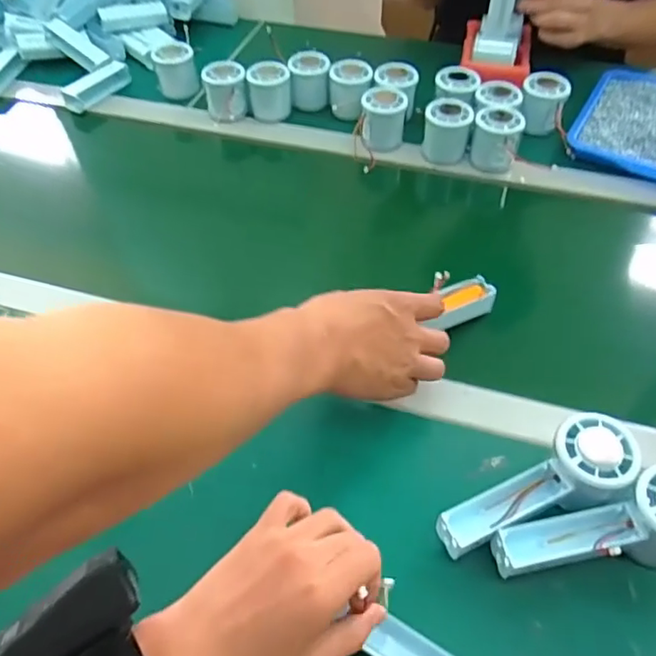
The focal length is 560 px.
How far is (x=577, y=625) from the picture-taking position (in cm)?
38.4

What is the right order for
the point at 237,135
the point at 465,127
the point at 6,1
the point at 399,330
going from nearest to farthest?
1. the point at 399,330
2. the point at 465,127
3. the point at 237,135
4. the point at 6,1

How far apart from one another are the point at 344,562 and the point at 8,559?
0.198m

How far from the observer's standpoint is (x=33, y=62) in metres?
0.881

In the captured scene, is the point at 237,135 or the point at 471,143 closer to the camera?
the point at 471,143

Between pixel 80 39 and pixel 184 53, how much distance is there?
19.9 cm

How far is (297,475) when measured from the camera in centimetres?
47.3

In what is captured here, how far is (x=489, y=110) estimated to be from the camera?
68.2cm

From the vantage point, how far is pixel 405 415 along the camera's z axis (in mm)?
503

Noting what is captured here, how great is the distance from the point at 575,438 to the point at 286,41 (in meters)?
0.788

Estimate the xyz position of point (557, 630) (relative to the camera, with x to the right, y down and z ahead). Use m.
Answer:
(0.157, 0.206, 0.383)

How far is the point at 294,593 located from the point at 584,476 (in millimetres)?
222

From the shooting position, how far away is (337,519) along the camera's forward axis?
0.352 m

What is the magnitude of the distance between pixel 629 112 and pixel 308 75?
0.428 metres

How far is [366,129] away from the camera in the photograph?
71.0 centimetres

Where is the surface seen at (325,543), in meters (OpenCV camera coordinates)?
(-0.001, 0.124, 0.322)

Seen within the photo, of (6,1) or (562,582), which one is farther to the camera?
(6,1)

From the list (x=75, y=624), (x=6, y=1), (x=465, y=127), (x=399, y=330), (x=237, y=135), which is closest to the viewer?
(x=75, y=624)

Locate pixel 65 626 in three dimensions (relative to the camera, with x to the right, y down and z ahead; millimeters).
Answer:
(-127, 144, 272)

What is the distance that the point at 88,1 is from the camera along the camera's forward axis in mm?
888

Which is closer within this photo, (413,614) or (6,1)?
(413,614)

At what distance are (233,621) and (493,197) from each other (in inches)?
24.14

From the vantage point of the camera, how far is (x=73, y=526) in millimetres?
167
